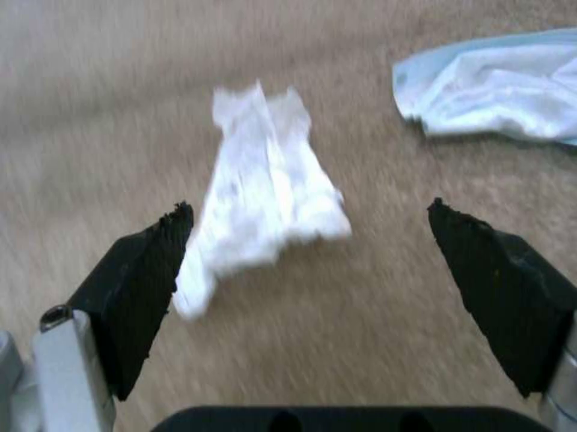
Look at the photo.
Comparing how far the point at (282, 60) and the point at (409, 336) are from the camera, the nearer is the point at (409, 336).
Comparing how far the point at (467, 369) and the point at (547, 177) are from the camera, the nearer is the point at (467, 369).
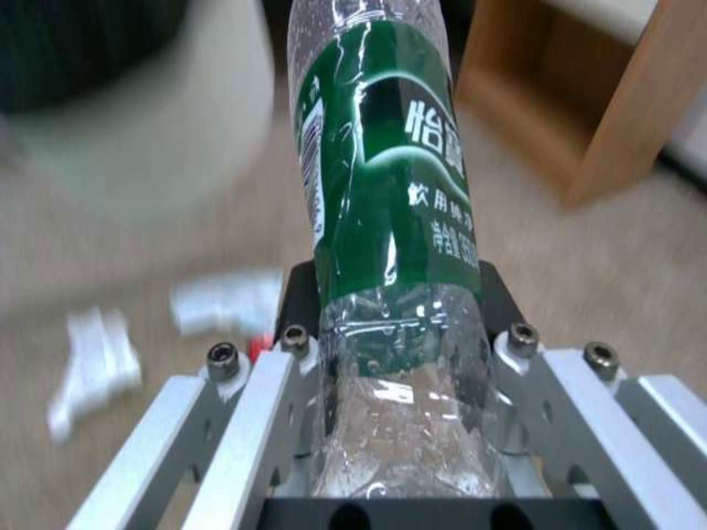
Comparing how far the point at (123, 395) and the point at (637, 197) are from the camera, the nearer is the point at (123, 395).
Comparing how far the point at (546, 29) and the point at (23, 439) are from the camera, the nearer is the point at (23, 439).
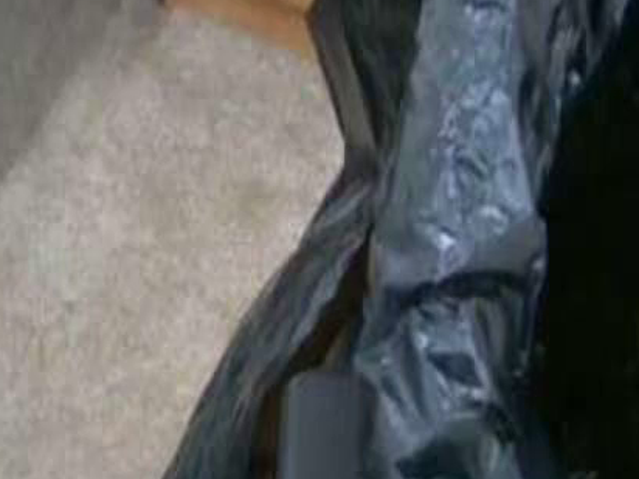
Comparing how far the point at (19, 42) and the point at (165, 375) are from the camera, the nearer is the point at (165, 375).
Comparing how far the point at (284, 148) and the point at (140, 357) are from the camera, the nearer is the point at (140, 357).
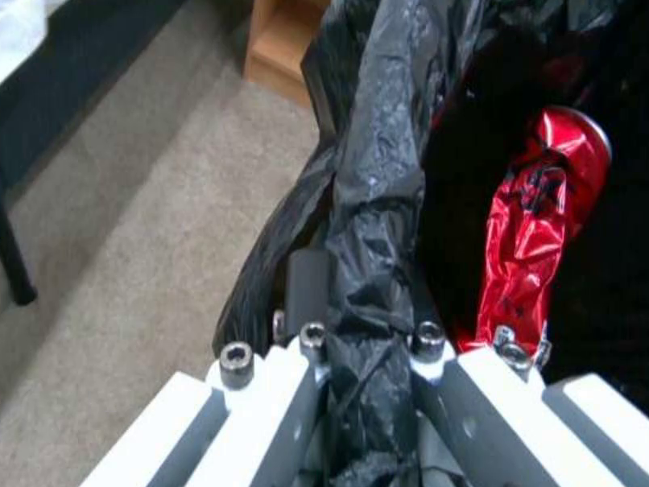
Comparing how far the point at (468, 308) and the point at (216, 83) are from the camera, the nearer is the point at (468, 308).
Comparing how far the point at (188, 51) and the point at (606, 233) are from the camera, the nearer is the point at (606, 233).
